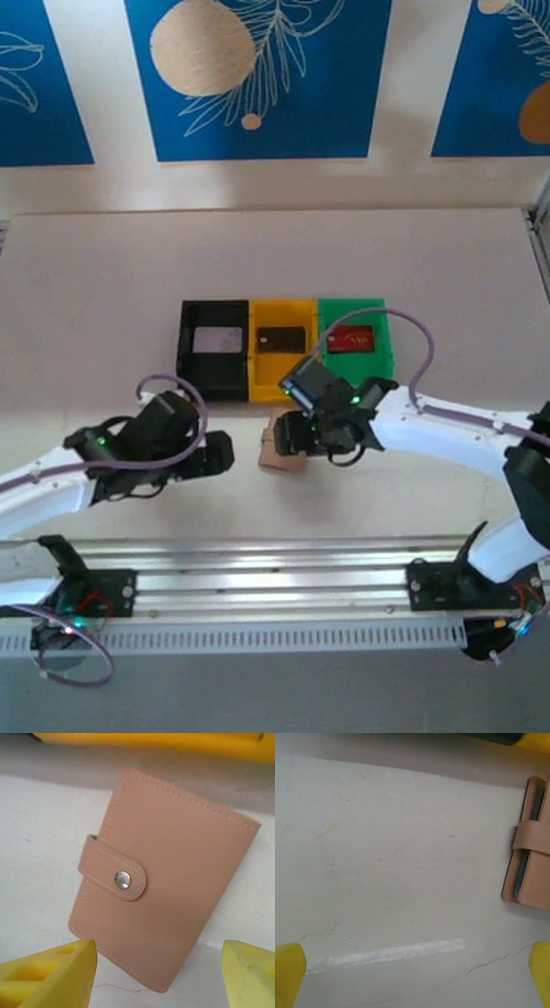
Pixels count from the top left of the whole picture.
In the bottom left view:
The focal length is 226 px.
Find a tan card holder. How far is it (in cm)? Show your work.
Position in the image: (164, 887)
Endpoints: (86, 839), (213, 911)
Apparent span = sqrt((213 - 86)^2 + (911 - 839)^2) = 146 px
Real span ≈ 7.8 cm
Depth = focal length * real span / apparent span = 226 * 7.8 / 146 = 12.1 cm
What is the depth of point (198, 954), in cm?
13.5
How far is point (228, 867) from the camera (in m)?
0.11
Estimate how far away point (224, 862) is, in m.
0.11
